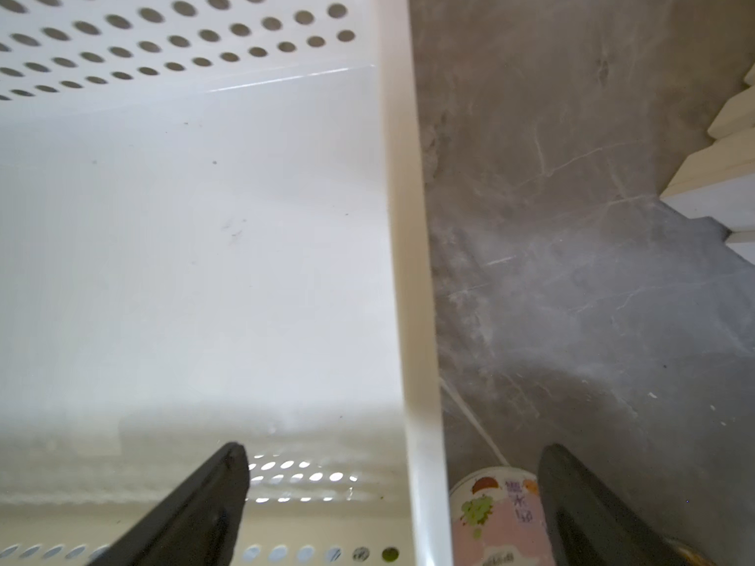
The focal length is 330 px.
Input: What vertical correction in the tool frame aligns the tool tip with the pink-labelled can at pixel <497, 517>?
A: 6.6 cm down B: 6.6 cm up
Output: A
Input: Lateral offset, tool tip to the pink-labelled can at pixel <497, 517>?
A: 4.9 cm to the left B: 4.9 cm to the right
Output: B
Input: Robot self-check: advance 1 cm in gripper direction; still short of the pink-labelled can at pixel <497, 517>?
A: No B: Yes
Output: B
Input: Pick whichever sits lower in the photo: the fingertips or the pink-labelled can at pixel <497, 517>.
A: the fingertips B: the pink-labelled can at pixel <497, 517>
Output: B
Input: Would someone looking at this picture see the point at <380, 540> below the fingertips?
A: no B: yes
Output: B
